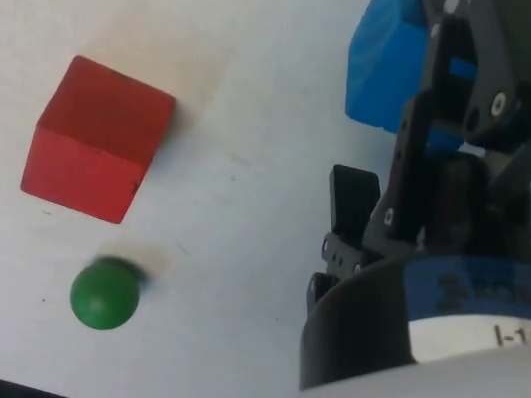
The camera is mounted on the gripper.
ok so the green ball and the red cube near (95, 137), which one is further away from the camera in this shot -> The green ball
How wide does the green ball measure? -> 4.2 centimetres
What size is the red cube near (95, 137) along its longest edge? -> 6.8 centimetres
